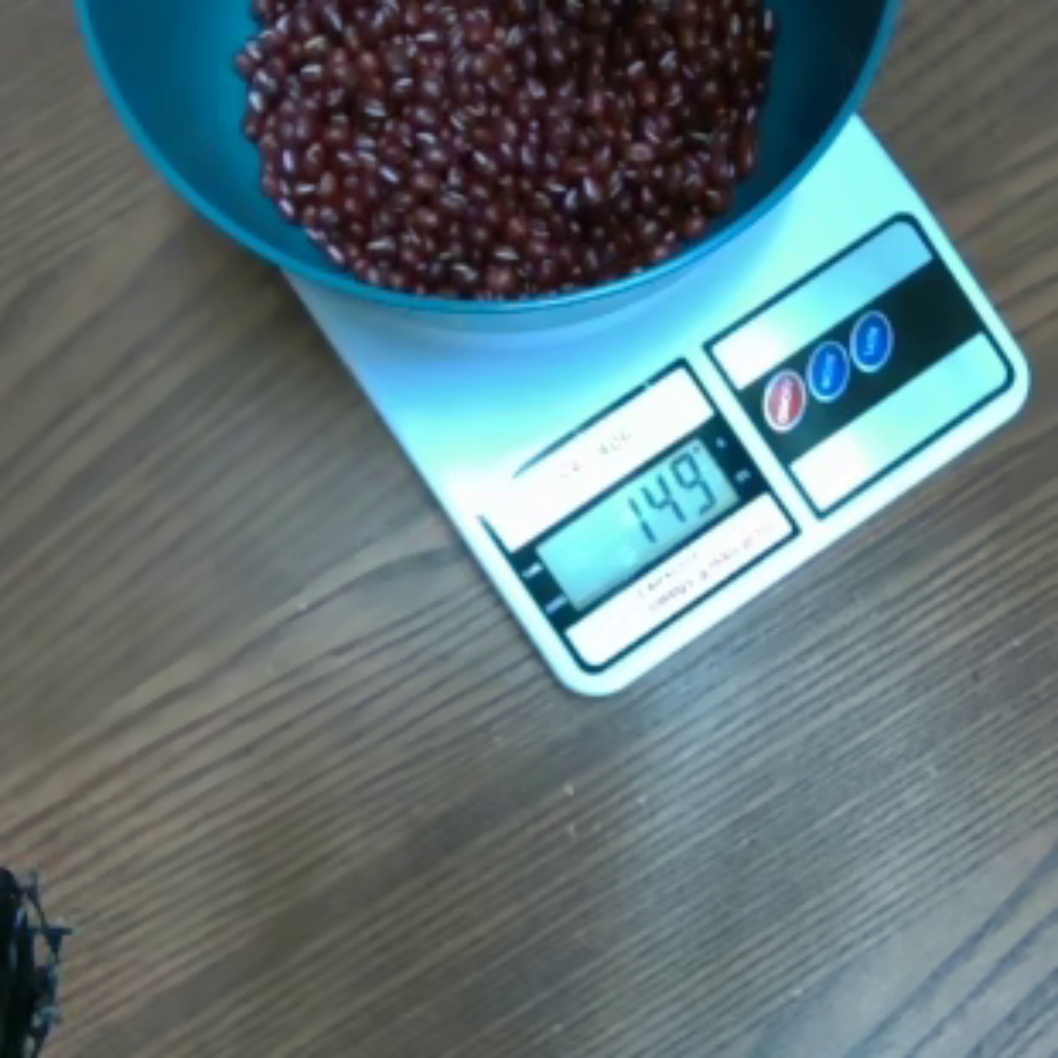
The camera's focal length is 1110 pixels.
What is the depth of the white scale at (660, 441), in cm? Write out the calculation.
Actual size ≈ 15.1 cm
Edges: (439, 498), (907, 184)
Apparent size = sqrt((907 - 439)^2 + (498 - 184)^2) = 564 px
Depth = focal length * actual size / apparent size = 1110 * 15.1 / 564 = 29.7 cm
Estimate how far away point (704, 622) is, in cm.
28.9
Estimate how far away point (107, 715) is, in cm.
29.8
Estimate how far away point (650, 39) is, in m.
0.27
